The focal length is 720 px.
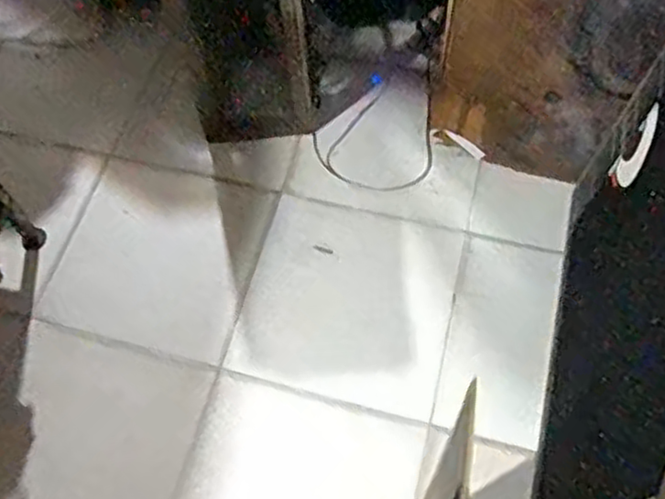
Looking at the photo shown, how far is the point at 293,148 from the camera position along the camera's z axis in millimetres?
1589

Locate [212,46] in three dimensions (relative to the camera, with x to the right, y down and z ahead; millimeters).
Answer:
(-249, -424, 1458)

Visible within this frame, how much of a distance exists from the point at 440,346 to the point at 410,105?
1.735 ft

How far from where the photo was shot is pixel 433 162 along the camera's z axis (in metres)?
1.586

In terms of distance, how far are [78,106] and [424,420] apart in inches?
46.63

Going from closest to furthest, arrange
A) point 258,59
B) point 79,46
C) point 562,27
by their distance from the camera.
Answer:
1. point 562,27
2. point 258,59
3. point 79,46

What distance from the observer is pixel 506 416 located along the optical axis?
133.5 cm

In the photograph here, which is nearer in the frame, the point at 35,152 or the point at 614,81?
the point at 614,81

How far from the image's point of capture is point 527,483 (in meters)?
1.267

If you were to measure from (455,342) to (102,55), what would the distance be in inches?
44.85

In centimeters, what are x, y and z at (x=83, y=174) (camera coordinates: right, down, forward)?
(-55.4, -16.9, 157.3)

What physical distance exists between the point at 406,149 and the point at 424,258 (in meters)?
0.277

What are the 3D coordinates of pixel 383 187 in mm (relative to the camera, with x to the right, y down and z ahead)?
(113, -142, 1605)

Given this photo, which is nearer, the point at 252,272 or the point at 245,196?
the point at 252,272

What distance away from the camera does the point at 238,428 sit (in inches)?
51.81

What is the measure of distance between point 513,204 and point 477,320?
304 mm

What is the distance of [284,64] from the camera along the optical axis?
1.499 metres

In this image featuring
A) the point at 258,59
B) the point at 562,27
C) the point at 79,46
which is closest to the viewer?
the point at 562,27

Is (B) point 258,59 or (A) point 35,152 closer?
(B) point 258,59

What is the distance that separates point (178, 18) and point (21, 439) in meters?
0.855

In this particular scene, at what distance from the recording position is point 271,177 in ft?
5.270

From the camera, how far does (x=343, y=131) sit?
63.67 inches

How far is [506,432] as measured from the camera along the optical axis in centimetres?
132.3
